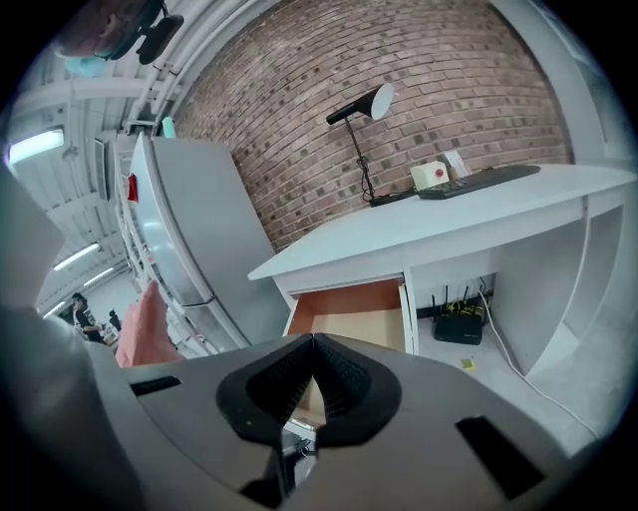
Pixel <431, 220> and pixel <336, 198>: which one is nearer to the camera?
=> Pixel <431, 220>
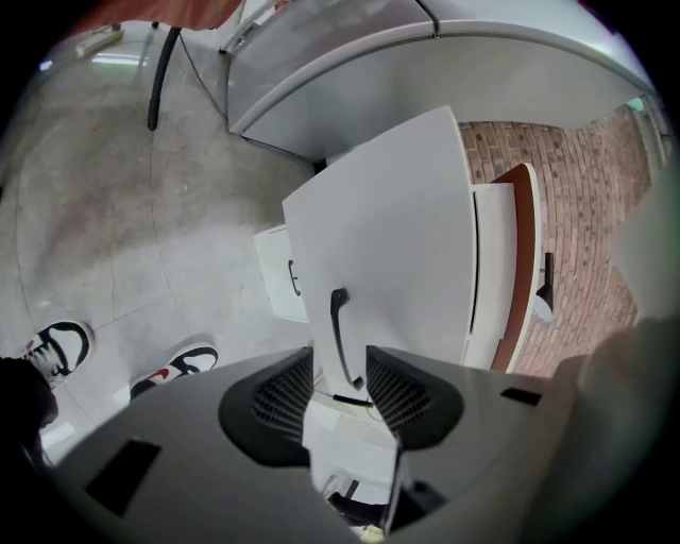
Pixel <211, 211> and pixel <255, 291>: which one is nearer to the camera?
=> Pixel <211, 211>
